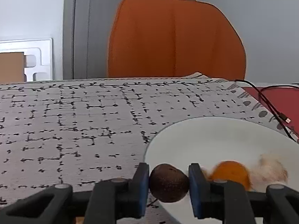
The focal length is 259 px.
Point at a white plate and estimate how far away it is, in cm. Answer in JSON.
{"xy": [228, 137], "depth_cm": 33.0}
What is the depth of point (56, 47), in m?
1.552
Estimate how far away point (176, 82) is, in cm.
53.1
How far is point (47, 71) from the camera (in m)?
1.569
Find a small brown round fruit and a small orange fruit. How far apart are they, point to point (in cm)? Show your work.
Small brown round fruit: at (168, 182), depth ≈ 12.8 cm
Small orange fruit: at (230, 172), depth ≈ 25.1 cm
Difference in the image plane ≈ 6.7 cm
Depth difference = 25.1 − 12.8 = 12.3 cm
Total distance = √(difference in the image plane² + depth difference²) = √(6.7² + 12.3²) = 14.0 cm
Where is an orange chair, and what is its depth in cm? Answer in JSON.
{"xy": [176, 39], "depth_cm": 82.5}
